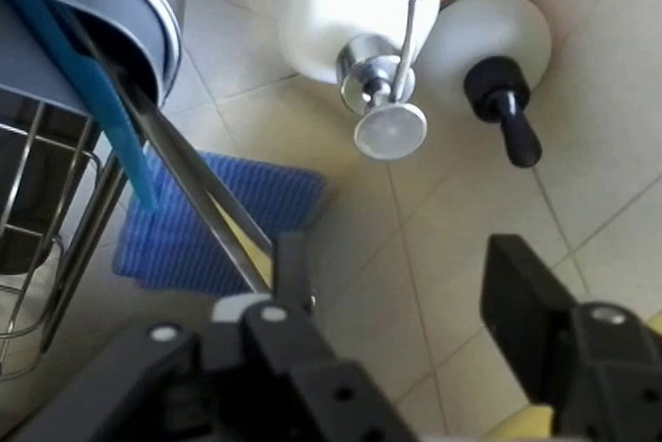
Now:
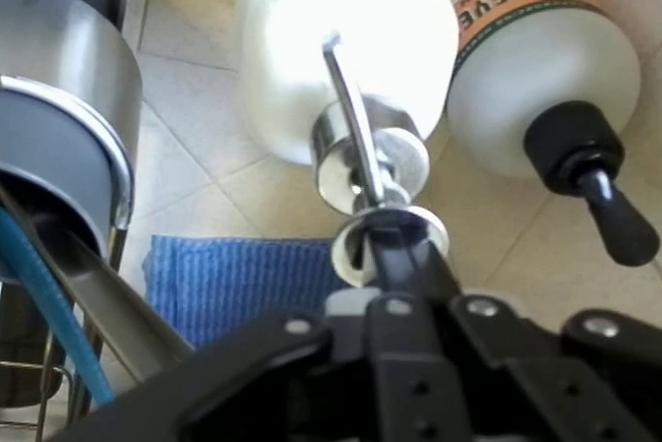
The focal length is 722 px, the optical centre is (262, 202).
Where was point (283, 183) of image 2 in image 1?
[267, 113]
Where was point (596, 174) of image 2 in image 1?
[507, 98]
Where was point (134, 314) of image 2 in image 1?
[178, 148]
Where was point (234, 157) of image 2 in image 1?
[233, 84]
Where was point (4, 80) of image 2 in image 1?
out of view
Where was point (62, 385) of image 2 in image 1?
[50, 258]
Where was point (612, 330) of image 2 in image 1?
on the gripper
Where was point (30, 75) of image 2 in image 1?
out of view
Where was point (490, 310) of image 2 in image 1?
on the gripper
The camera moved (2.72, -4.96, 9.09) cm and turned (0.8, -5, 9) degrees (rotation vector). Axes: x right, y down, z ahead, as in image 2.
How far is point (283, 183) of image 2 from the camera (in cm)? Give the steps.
Same point in image 1: (267, 113)
Lens distortion: small
Without the rotation = (267, 113) rotated by (-0.8, 5, -9) degrees = (317, 118)
Parallax in y = 118 - 183 = -65 px
Pixels from centre = 118 - 202 = -84 px
Depth = (focal length · move down - pixels from centre · move ahead) / parallax = (722 · (-4.96) - (-84) · 9.09) / (-65) = (-3581.12 - (-763.56)) / (-65) = -2817.56 / (-65) = 43.3 cm
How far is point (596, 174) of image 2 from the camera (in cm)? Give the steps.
Same point in image 1: (507, 98)
Lens distortion: small
Without the rotation = (507, 98) rotated by (-0.8, 5, -9) degrees = (559, 62)
Parallax in y = 62 - 174 = -112 px
Pixels from centre = 62 - 202 = -140 px
Depth = (focal length · move down - pixels from centre · move ahead) / parallax = (722 · (-4.96) - (-140) · 9.09) / (-112) = (-3581.12 - (-1272.6)) / (-112) = -2308.52 / (-112) = 20.6 cm
